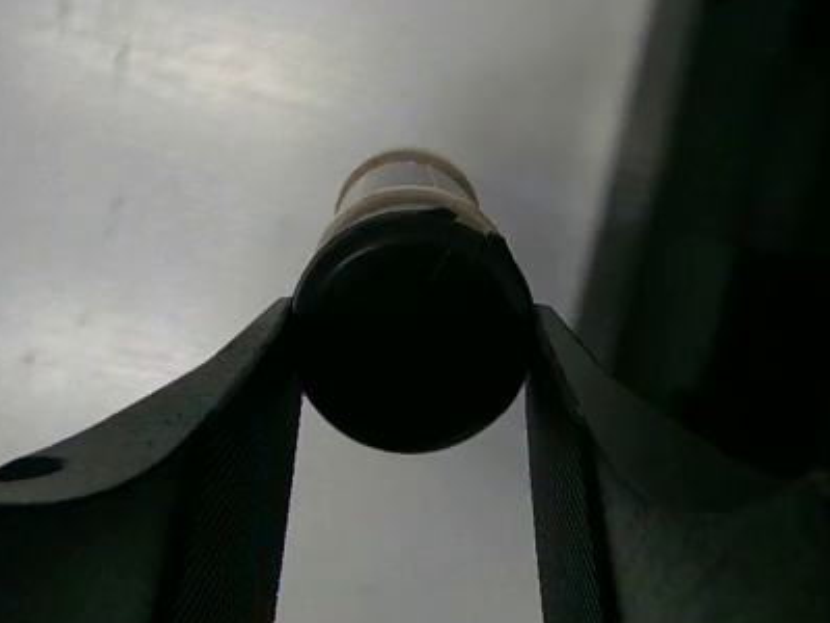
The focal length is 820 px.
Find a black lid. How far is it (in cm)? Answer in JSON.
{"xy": [411, 306], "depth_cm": 12.5}
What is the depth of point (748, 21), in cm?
32.4
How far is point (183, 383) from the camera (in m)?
0.10
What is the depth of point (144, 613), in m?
0.07
